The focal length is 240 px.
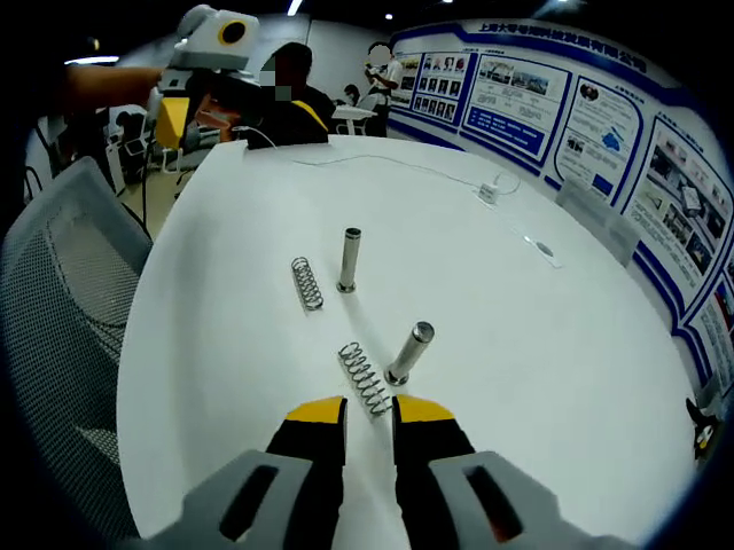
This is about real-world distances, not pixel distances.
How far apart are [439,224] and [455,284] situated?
128 millimetres

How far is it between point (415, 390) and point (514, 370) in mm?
96

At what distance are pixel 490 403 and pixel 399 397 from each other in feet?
0.314

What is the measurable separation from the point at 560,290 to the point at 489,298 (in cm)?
16.1

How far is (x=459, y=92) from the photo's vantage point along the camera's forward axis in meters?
2.112

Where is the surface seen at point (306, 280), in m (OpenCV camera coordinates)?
(-0.055, -0.003, 0.201)

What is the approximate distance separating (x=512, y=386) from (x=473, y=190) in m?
0.464

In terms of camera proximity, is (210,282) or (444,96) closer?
(210,282)

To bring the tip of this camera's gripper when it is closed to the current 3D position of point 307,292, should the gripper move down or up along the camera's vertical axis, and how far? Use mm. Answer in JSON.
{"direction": "up", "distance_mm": 54}

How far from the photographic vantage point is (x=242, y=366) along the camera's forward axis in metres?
0.142

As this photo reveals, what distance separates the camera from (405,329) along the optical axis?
190 mm

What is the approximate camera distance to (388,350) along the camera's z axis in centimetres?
17.4

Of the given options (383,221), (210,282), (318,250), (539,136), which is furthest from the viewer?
(539,136)

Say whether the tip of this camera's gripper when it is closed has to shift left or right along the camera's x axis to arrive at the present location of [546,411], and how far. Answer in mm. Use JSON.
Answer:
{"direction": "right", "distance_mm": 147}

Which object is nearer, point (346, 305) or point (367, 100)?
point (346, 305)

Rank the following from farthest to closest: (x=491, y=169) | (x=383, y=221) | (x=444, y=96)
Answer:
(x=444, y=96), (x=491, y=169), (x=383, y=221)

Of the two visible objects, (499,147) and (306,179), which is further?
(499,147)

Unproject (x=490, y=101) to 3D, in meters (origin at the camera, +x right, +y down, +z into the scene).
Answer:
(1.280, -1.962, 1.802)

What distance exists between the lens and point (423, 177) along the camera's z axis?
1.594 feet

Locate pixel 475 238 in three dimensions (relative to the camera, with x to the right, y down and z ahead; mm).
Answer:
(151, -65, 323)

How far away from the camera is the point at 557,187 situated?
151.0 centimetres

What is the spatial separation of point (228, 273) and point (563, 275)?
473 mm

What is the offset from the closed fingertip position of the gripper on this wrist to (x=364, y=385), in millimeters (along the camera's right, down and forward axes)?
(-9, 6, 25)

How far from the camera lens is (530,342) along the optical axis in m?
0.199

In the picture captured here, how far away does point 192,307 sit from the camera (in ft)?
0.536

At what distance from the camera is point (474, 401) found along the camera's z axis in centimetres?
15.1

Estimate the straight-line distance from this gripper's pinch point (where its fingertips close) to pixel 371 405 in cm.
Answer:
1.9
